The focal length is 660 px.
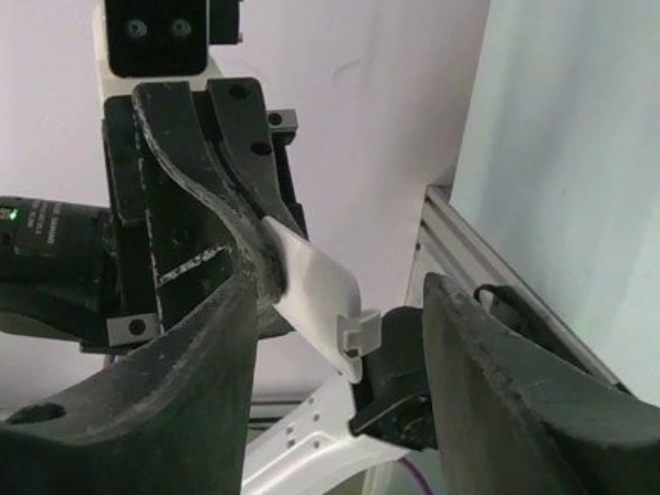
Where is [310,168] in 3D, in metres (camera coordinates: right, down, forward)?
(-0.020, -0.085, 0.704)

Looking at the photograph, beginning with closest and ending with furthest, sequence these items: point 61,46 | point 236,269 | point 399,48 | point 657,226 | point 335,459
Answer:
point 236,269, point 657,226, point 335,459, point 61,46, point 399,48

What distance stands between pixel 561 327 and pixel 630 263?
0.286 feet

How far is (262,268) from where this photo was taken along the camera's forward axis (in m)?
0.172

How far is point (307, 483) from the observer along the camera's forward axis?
1.542 ft

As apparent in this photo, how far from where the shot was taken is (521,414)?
72mm

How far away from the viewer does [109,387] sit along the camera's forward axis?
0.280ft

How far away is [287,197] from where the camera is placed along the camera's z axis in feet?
0.894

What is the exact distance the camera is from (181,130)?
0.776ft

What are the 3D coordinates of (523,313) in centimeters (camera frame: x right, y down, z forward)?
(15.1, 5.1, 51.3)

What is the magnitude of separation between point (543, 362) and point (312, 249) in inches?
3.08

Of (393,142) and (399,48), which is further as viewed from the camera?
(393,142)

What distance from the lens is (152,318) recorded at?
241 mm

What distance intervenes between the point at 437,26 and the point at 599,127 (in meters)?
0.273

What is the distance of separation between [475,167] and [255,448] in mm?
325

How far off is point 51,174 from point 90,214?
1.262 ft

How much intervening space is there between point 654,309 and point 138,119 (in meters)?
0.308

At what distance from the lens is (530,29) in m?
0.528

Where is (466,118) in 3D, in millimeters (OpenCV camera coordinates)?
(150, -142, 709)

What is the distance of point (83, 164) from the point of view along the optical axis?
2.155 ft

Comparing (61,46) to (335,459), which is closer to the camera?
(335,459)

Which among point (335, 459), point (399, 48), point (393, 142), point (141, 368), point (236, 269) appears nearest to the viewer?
point (141, 368)

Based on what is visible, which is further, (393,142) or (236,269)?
(393,142)
